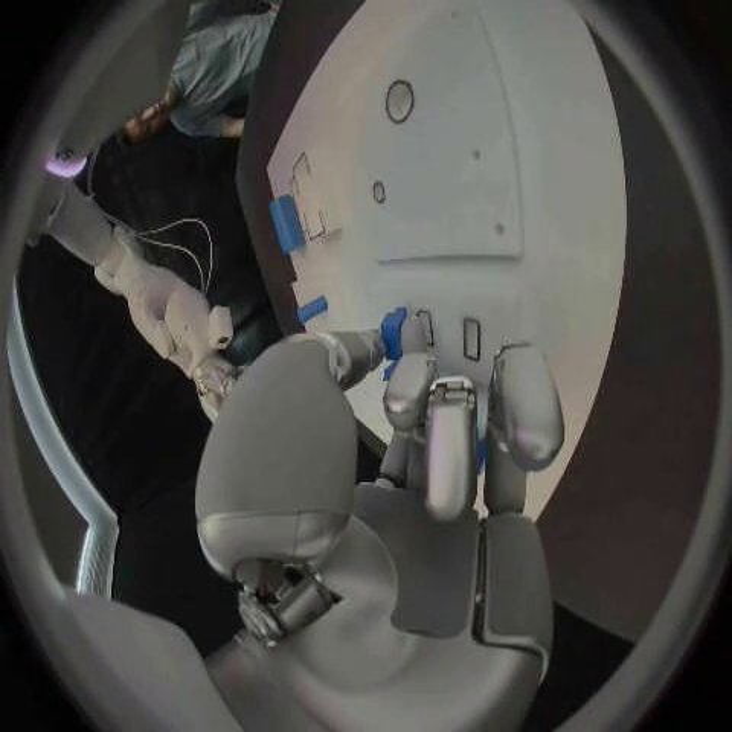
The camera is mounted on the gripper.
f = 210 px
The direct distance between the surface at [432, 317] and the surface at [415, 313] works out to 1.3 cm.
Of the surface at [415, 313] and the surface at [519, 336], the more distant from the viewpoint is the surface at [415, 313].
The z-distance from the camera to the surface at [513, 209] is 7.0 cm.
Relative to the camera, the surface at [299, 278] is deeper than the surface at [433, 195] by 20.9 cm.
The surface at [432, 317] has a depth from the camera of 13.8 cm.
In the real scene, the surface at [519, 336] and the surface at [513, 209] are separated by 5.4 cm, point to point.
